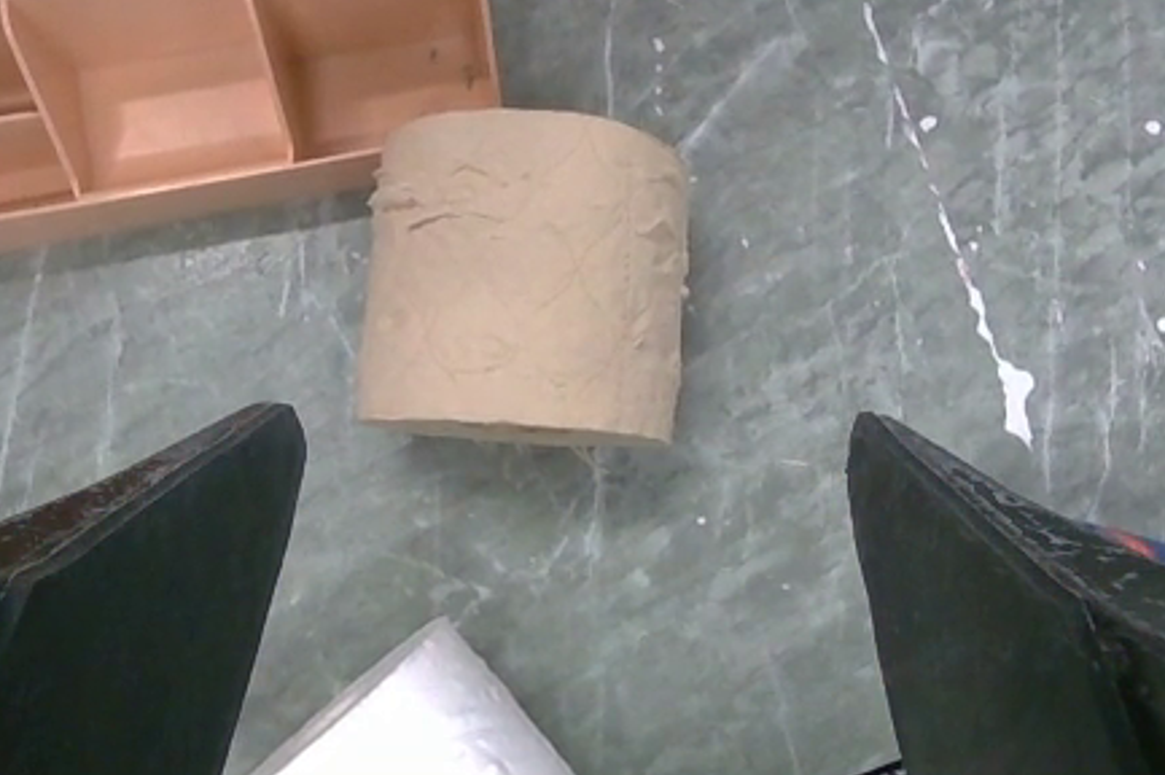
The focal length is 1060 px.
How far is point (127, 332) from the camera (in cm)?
42.7
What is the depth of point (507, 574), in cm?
42.7
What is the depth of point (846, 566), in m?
0.444
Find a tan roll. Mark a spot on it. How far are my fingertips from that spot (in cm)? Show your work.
Where the fingertips would meet: at (622, 439), depth ≈ 14.9 cm
Tan roll: at (528, 251), depth ≈ 34.5 cm
Ahead = object depth - fingertip depth = 34.5 - 14.9 = 19.6 cm
Right of the fingertips ≈ -2.9 cm
Down from the fingertips ≈ -3.7 cm
Total distance = √(ahead² + right² + down²) = √(19.6² + (-2.9)² + (-3.7)²) = 20.2 cm
